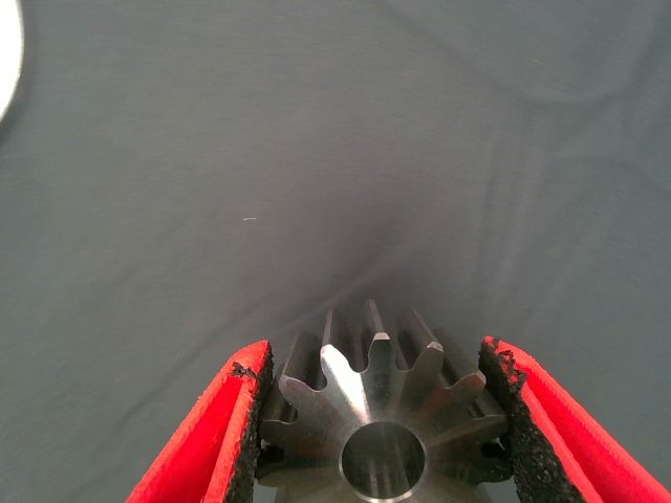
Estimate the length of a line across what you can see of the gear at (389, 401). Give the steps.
True size ~ 4.7 cm
Endpoints: (266, 401), (495, 401)
Size in the image = 495 - 266 = 229 px
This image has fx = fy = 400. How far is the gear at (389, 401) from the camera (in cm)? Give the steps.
Depth = focal length * true size / size in the image = 400 * 4.7 / 229 = 8.2 cm
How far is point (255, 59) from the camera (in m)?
0.169
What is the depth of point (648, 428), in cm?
23.0
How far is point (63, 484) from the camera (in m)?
0.192
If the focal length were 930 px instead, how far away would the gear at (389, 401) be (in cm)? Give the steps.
Depth = focal length * true size / size in the image = 930 * 4.7 / 229 = 19.1 cm
